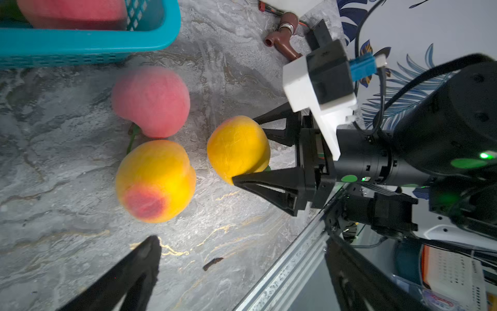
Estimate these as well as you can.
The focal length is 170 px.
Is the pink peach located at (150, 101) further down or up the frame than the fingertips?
up
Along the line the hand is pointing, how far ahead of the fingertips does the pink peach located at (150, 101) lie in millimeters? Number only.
104
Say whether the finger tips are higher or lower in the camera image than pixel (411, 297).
higher
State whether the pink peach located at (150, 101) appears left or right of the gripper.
left
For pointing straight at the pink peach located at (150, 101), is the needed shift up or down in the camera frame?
up
